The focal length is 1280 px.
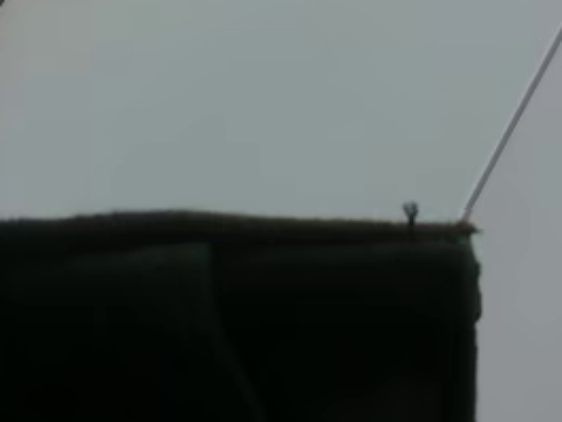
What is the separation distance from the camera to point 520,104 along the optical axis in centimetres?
64.3

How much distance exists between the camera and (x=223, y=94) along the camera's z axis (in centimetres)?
74.6

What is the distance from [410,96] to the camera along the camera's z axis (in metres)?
0.679

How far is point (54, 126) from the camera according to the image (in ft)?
2.646

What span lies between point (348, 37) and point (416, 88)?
6.1 centimetres

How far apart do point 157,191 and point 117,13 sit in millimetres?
148

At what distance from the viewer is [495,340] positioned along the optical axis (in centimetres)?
58.5

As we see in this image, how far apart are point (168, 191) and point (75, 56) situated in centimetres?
14.4

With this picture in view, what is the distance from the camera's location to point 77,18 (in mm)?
840

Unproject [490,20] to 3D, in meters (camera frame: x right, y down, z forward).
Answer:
(0.111, -0.101, 0.676)

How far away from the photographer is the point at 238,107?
736 millimetres

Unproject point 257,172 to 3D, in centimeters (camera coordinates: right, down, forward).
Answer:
(-1.3, -2.1, 70.8)

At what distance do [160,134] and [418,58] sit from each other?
0.544 ft

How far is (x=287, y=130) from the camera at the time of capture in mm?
711

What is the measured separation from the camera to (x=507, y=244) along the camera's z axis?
0.605 metres

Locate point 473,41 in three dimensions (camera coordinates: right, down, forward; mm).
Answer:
(102, -90, 675)
